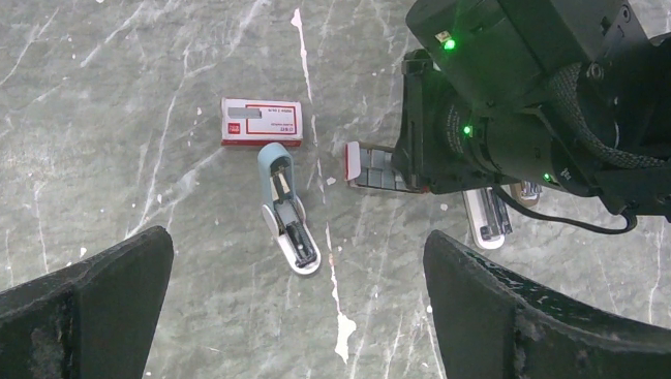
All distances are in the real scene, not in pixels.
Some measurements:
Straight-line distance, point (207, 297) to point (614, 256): 40.9 cm.
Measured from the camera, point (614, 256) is 47.3 cm away.
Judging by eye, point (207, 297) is 34.2 cm from the camera.
